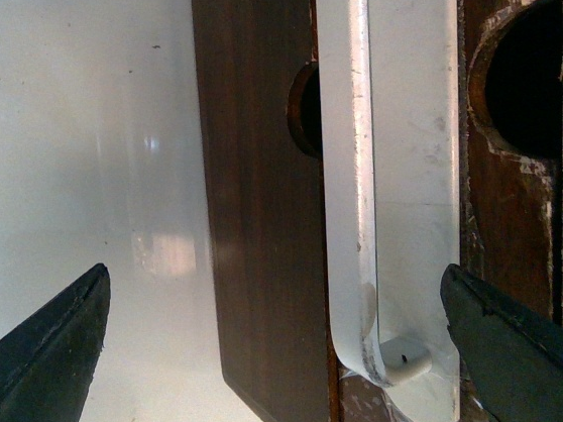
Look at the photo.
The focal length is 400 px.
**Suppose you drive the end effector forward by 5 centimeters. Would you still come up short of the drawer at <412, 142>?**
nope

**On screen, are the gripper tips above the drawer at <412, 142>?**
nope

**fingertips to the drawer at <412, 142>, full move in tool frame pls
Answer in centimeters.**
right: 4.3 centimeters, up: 2.2 centimeters, forward: 3.3 centimeters

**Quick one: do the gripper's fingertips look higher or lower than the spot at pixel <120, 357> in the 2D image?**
higher

